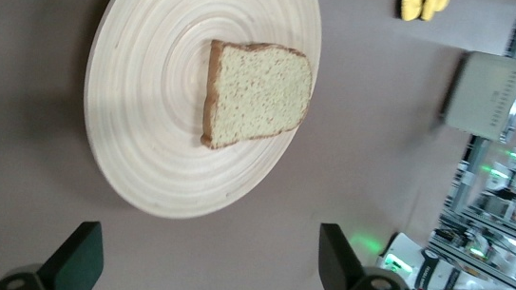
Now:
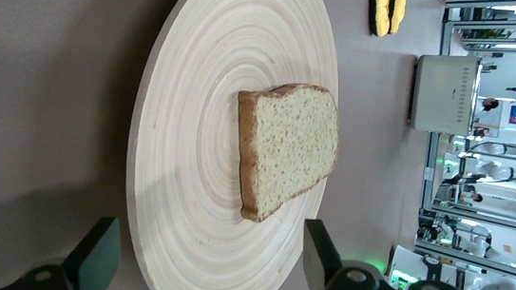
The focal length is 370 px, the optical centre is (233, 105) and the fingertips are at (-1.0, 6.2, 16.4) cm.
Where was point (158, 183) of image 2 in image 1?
[116, 93]
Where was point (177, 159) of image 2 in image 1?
[139, 79]
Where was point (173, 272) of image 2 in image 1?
[121, 161]
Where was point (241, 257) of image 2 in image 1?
[193, 173]
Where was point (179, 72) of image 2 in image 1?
[146, 10]
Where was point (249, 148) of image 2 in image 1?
[213, 87]
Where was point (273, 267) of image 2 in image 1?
[222, 190]
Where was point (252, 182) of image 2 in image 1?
[211, 115]
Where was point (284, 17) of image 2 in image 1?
out of view
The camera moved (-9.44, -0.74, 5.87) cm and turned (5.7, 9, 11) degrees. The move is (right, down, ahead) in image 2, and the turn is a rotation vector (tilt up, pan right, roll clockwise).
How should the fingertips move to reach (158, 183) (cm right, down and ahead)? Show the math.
In image 1: (116, 93)
Lens distortion: small
Corrected for the turn = (116, 93) rotated by (-5.7, -9, -11) degrees = (51, 160)
Shift in x = 51 - 158 = -107 px
Pixels from centre = 51 - 233 = -182 px
Depth = (focal length * move right - pixels from centre * move ahead) / shift = (370 * (-9.44) - (-182) * 5.87) / (-107) = (-3492.8 - (-1068.34)) / (-107) = -2424.46 / (-107) = 22.7 cm
Right of the camera = (x - centre x) * depth / focal length = (158 - 233) * 22.7 / 370 = -4.6 cm
Down from the camera = (y - centre y) * depth / focal length = (183 - 105) * 22.7 / 370 = 4.8 cm
From the fingertips = (right, down, depth) - fingertips = (-4.6, 4.8, 22.7) - (-1.0, 6.2, 16.4) = (-3.6, -1.4, 6.3) cm
If I closed now, would that point be between the fingertips? no
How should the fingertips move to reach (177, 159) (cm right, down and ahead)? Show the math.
In image 1: (139, 79)
Lens distortion: small
Corrected for the turn = (139, 79) rotated by (-5.7, -9, -11) degrees = (74, 141)
Shift in x = 74 - 177 = -103 px
Pixels from centre = 74 - 233 = -159 px
Depth = (focal length * move right - pixels from centre * move ahead) / shift = (370 * (-9.44) - (-159) * 5.87) / (-103) = (-3492.8 - (-933.33)) / (-103) = -2559.47 / (-103) = 24.8 cm
Right of the camera = (x - centre x) * depth / focal length = (177 - 233) * 24.8 / 370 = -3.8 cm
Down from the camera = (y - centre y) * depth / focal length = (159 - 105) * 24.8 / 370 = 3.6 cm
From the fingertips = (right, down, depth) - fingertips = (-3.8, 3.6, 24.8) - (-1.0, 6.2, 16.4) = (-2.8, -2.6, 8.4) cm
If I closed now, would that point be between the fingertips? no
